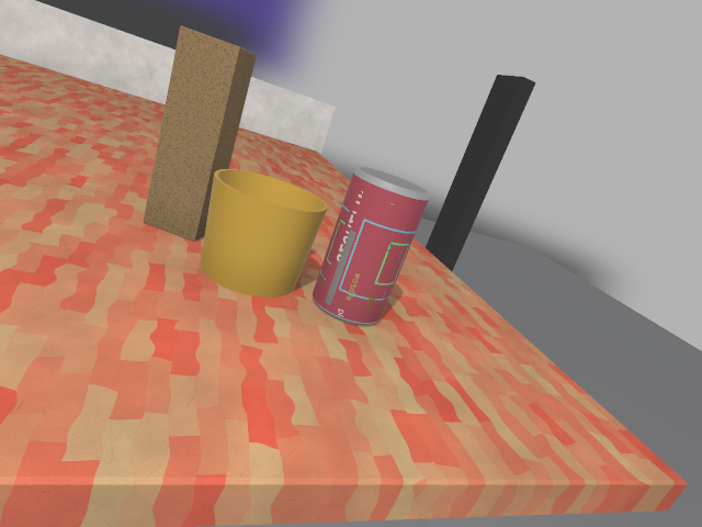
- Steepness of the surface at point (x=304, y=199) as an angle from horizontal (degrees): 85
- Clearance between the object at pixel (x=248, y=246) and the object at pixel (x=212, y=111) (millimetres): 20
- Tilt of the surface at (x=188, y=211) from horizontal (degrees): 90
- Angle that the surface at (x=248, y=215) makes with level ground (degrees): 86
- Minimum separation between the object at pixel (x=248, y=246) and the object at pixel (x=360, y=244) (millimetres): 11
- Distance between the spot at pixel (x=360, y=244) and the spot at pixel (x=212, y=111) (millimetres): 178
